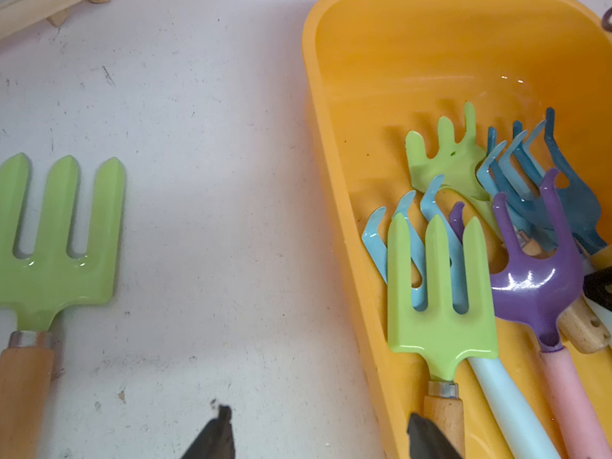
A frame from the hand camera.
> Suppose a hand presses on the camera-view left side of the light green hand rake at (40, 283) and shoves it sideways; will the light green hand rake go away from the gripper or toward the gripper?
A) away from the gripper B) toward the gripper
B)
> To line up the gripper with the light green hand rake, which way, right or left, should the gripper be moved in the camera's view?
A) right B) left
B)
